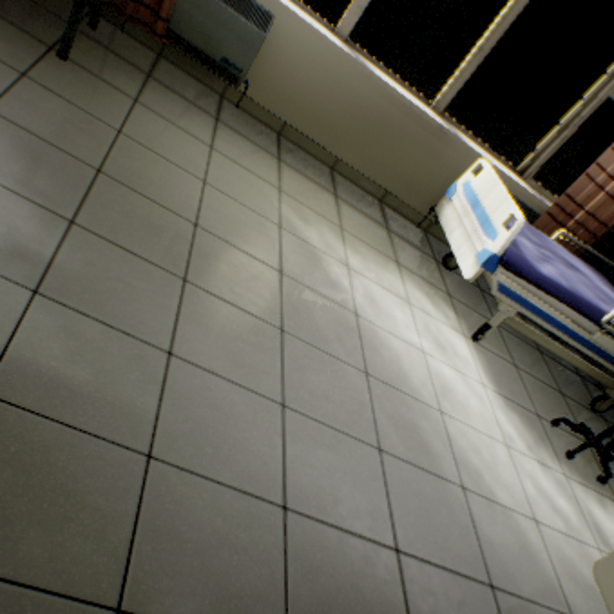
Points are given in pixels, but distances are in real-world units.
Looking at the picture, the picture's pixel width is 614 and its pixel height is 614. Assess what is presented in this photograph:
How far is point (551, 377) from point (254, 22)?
10.9 ft

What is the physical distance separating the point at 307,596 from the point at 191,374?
89 centimetres

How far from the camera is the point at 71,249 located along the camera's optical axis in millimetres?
2233

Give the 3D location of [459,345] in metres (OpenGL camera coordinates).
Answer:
(0.99, -0.27, -3.89)

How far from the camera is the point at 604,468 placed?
3621mm

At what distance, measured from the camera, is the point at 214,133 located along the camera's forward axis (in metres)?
3.98

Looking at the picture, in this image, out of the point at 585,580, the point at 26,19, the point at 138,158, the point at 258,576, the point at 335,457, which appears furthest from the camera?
the point at 26,19

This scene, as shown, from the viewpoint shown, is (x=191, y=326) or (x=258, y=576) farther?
(x=191, y=326)

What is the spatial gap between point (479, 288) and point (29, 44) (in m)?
3.62

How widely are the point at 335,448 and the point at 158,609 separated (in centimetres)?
108

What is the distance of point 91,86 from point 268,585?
2896 millimetres

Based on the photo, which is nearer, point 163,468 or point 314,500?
point 163,468

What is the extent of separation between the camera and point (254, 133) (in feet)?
14.6

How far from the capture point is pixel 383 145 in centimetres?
487

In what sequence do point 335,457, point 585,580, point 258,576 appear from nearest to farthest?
point 258,576 → point 335,457 → point 585,580

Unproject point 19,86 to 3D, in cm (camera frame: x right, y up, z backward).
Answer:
(-138, 103, -290)

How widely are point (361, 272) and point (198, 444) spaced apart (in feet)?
6.99

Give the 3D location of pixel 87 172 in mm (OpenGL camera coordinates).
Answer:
(-997, 585, -2701)

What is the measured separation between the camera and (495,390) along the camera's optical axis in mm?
3706

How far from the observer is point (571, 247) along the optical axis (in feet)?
17.3

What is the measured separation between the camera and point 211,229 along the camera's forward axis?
9.88 feet

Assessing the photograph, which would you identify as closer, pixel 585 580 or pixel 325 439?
pixel 325 439

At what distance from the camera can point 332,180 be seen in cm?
475
